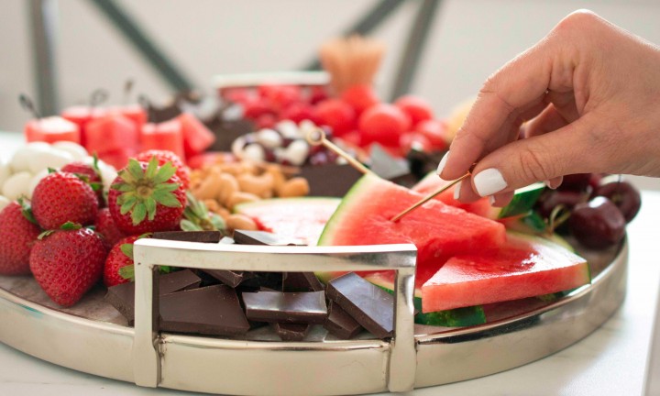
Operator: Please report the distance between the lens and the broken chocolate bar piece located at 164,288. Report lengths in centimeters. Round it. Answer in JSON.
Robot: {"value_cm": 42}
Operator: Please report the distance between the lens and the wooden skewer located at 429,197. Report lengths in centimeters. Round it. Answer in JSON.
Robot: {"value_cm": 45}
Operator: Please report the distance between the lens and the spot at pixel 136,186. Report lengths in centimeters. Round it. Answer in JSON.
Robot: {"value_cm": 45}
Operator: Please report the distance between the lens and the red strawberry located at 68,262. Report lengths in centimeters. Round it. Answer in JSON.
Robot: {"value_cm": 44}
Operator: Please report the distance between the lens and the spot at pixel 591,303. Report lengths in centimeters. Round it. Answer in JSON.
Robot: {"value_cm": 47}
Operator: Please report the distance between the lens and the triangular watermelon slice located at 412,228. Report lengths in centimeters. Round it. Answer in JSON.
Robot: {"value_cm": 48}
